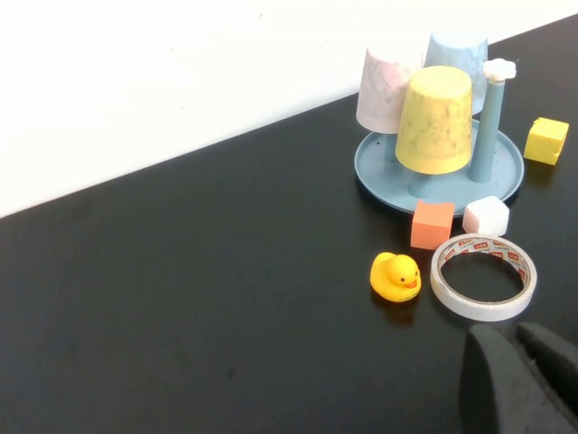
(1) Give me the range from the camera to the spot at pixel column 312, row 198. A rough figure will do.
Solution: 69 centimetres.
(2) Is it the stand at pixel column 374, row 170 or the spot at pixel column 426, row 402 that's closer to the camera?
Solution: The spot at pixel column 426, row 402.
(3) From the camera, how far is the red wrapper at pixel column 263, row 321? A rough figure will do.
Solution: No red wrapper in view.
